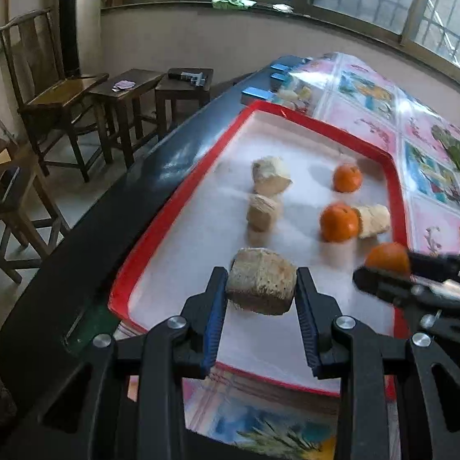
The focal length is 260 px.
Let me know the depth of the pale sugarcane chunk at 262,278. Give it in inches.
4.0in from the camera.

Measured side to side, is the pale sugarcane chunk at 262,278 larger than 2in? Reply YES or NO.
NO

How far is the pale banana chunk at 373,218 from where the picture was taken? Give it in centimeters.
Around 22.7cm.

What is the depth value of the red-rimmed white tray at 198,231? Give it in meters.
Close to 0.209m.

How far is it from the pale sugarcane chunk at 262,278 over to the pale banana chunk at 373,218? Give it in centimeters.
Somewhere around 16.5cm.

